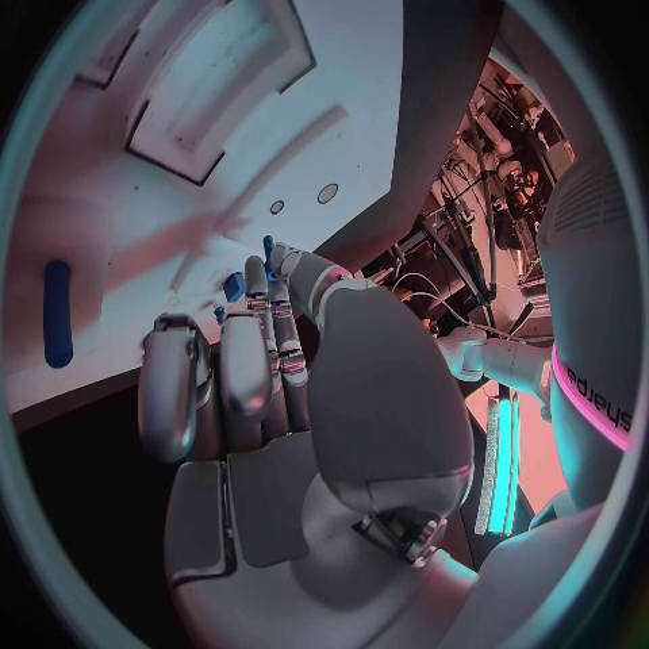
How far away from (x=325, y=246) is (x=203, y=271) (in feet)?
0.620

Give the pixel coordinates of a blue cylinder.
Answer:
(54,315)

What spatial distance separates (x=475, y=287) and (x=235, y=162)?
29.91 inches

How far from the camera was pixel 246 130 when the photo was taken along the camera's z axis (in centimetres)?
7.1

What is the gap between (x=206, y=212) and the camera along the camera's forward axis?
10.0cm

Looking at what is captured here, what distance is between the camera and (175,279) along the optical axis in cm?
12.6

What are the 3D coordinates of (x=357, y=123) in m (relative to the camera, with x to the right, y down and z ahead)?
(0.028, -0.120, 0.102)

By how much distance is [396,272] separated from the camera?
134.4 cm

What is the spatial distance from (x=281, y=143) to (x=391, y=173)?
165 mm

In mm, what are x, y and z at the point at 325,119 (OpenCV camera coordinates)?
(4, -105, 88)

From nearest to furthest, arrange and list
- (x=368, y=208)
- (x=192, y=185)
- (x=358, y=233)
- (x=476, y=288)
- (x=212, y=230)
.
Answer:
(x=192, y=185), (x=212, y=230), (x=368, y=208), (x=358, y=233), (x=476, y=288)

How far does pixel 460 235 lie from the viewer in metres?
0.542

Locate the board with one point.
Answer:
[134, 177]

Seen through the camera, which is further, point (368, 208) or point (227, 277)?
point (368, 208)

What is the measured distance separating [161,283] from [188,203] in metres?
0.069

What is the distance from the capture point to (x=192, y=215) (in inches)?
3.70

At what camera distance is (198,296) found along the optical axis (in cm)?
17.0

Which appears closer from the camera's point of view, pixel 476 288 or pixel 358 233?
pixel 358 233

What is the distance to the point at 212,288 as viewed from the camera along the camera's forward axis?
0.178 meters
